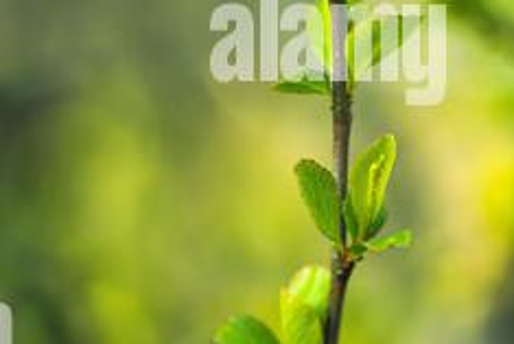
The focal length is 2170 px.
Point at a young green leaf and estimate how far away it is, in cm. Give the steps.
Location: (370, 187)
Edge pixels: (357, 242), (381, 136)
Span in the image = √((381 − 357)² + (242 − 136)²) = 109 px
Real span ≈ 1.8 cm
Depth = focal length × real span / span in the image = 2170 × 1.8 / 109 = 35.8 cm
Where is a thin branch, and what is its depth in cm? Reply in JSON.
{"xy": [337, 108], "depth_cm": 35.5}
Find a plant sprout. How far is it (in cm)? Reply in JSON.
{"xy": [368, 176], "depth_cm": 36.3}
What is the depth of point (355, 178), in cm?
36.3
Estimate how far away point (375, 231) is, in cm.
36.4
